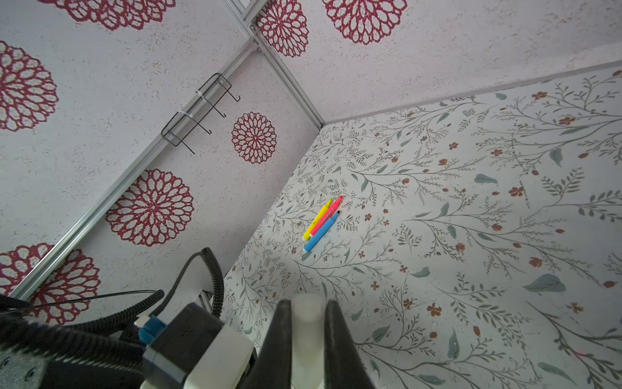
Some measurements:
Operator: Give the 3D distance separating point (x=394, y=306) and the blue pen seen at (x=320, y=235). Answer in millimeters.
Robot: It's about 218 mm.
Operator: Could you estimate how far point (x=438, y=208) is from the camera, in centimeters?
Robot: Approximately 37.6 cm.
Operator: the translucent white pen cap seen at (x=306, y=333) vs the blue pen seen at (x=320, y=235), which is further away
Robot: Looks like the blue pen.
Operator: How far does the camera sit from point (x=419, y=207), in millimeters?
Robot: The depth is 400 mm.
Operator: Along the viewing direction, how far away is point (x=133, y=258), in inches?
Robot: About 23.9 in from the camera.
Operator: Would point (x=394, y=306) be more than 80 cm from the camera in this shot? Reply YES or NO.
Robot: NO
